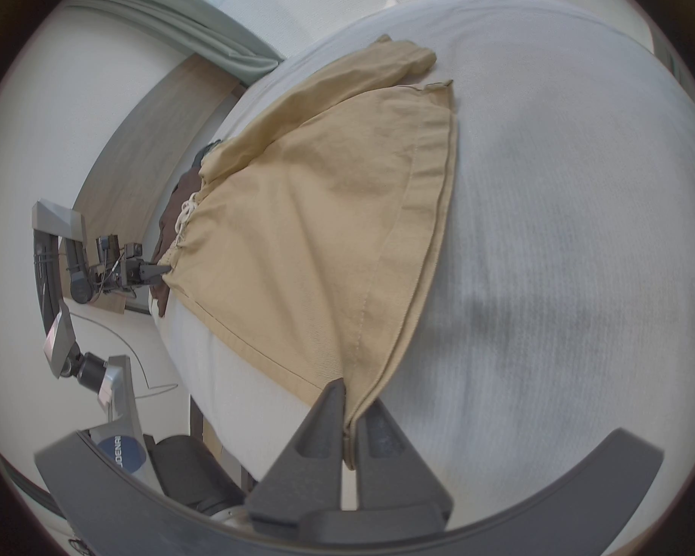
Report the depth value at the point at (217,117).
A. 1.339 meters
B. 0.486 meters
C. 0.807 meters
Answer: C. 0.807 meters
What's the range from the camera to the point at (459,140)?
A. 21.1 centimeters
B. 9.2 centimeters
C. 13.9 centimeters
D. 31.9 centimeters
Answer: B. 9.2 centimeters
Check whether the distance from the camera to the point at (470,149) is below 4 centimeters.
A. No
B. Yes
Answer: A. No
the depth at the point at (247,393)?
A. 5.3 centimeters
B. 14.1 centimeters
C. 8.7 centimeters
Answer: B. 14.1 centimeters
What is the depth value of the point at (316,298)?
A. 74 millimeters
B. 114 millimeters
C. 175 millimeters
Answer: B. 114 millimeters
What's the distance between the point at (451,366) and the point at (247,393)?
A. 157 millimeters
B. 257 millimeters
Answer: A. 157 millimeters
